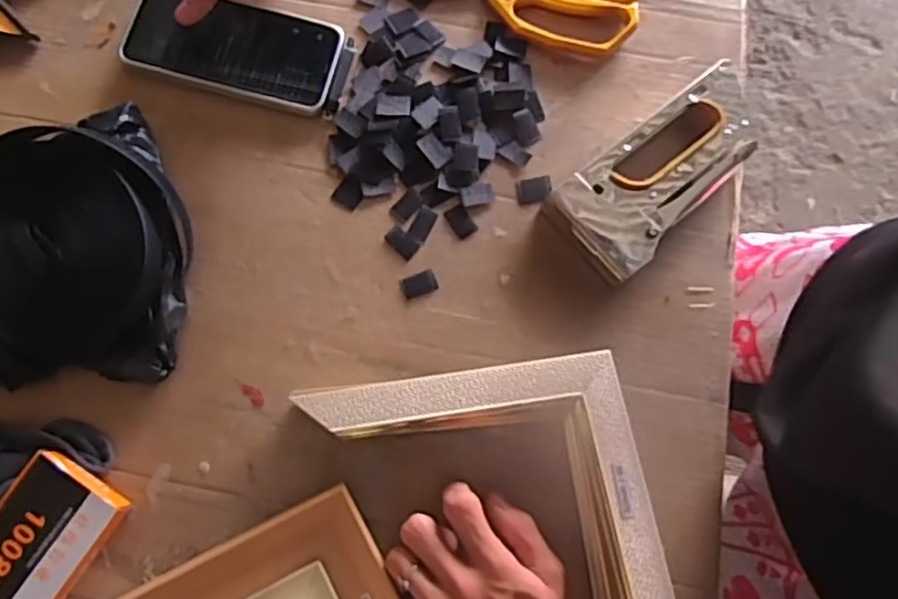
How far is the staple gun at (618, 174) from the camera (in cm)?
48.3
